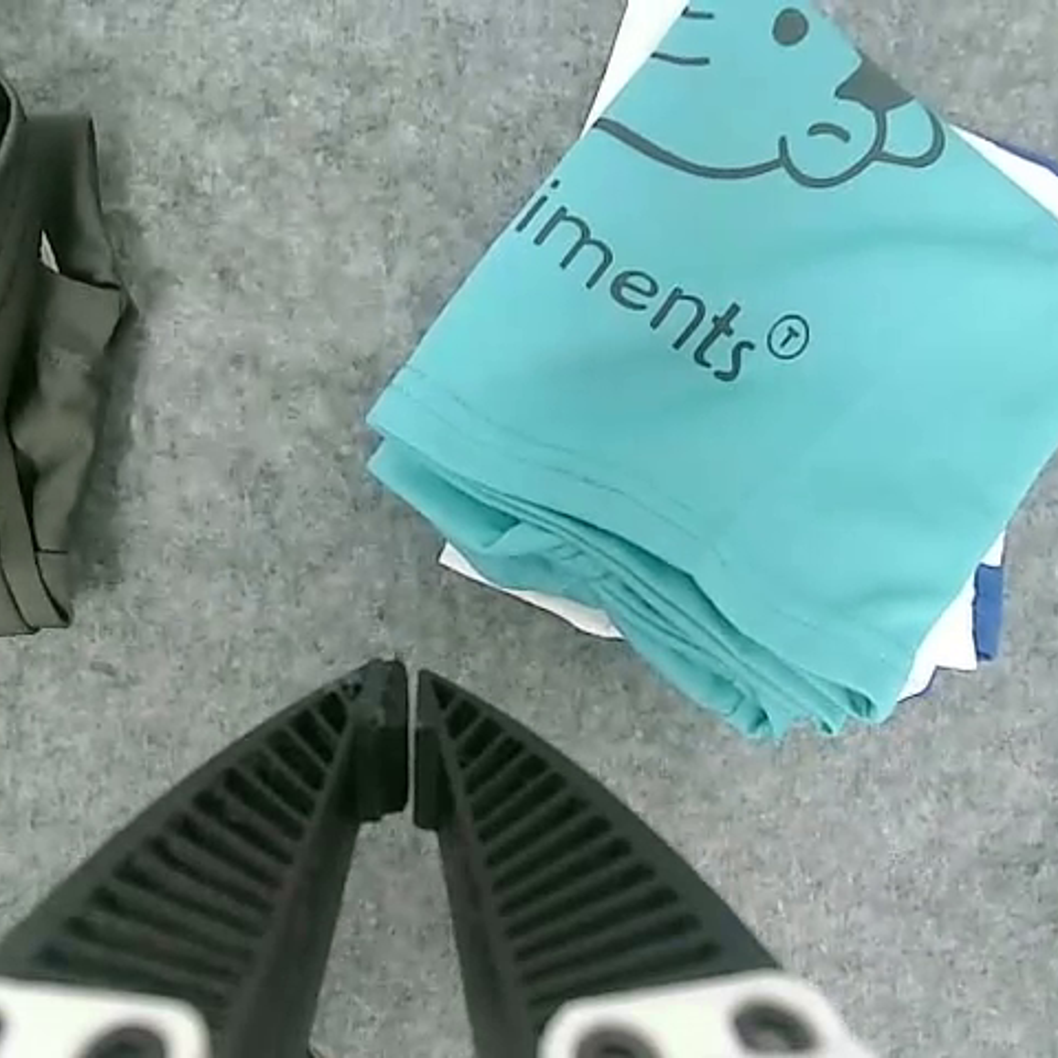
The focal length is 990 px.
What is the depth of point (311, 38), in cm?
28.7
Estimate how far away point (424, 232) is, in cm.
29.0
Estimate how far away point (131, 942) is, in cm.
8.3
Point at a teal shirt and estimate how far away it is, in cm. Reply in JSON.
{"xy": [851, 444], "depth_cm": 25.3}
